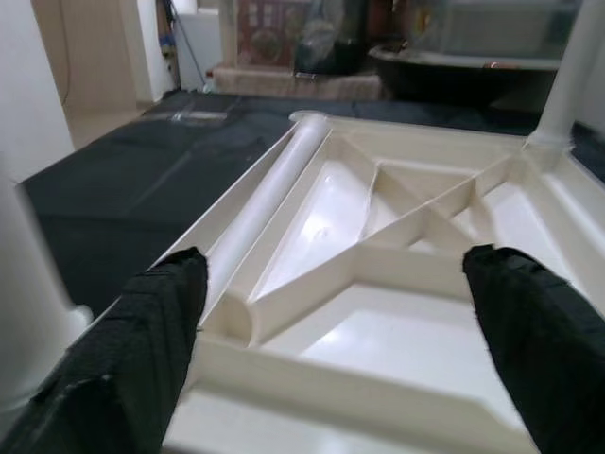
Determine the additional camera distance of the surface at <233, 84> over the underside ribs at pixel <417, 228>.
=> 818 millimeters
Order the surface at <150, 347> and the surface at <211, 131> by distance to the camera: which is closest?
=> The surface at <150, 347>
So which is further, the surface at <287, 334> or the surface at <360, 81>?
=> The surface at <360, 81>
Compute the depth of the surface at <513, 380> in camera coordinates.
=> 79 millimeters
